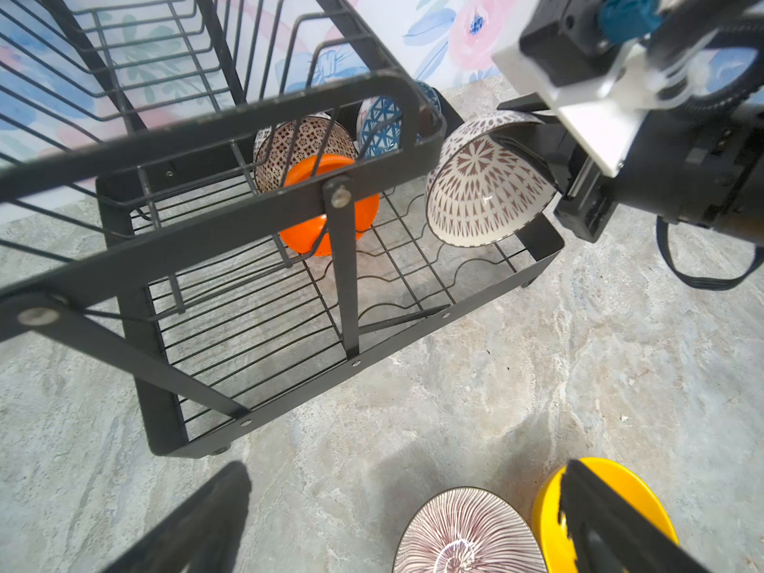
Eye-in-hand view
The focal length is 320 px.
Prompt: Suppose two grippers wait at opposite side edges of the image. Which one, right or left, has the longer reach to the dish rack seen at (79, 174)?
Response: right

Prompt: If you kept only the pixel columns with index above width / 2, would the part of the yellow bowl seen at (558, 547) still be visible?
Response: yes

